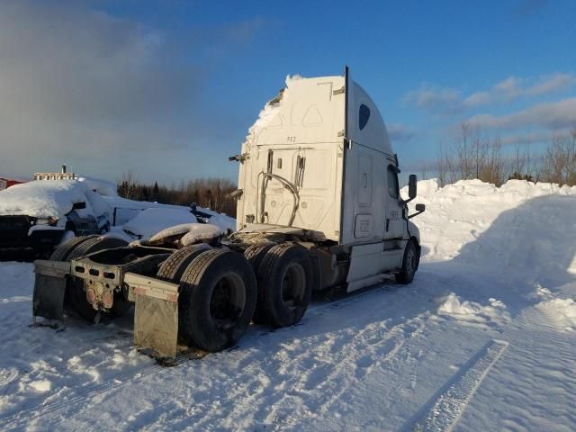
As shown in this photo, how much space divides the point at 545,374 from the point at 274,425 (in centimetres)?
320

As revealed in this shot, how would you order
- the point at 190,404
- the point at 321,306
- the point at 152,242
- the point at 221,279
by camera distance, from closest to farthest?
the point at 190,404, the point at 221,279, the point at 152,242, the point at 321,306

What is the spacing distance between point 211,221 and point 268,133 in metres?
7.79

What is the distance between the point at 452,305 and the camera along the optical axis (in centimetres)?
777

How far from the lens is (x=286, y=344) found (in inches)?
208

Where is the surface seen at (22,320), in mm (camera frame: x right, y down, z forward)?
(-3264, 1287, 5605)

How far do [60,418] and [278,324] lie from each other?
299 centimetres

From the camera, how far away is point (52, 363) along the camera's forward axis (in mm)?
4316

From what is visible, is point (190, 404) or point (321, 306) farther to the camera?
point (321, 306)

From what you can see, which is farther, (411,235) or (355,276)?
(411,235)

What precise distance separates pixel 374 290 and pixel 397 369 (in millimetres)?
4730

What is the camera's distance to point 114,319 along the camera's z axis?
594 centimetres

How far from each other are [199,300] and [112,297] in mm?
990

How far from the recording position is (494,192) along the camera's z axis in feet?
68.3

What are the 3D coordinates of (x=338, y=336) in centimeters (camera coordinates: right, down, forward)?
(64, 151, 575)

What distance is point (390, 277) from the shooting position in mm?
11234

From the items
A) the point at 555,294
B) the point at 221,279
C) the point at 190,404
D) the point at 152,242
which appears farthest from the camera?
the point at 555,294

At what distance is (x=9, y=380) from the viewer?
388 centimetres

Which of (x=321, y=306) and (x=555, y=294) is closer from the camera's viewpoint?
(x=321, y=306)

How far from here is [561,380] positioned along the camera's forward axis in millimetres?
4703

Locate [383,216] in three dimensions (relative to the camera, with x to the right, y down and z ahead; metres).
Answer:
(1.90, 0.01, 9.06)

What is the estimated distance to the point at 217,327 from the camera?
16.1 ft

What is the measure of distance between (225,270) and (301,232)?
2715 millimetres
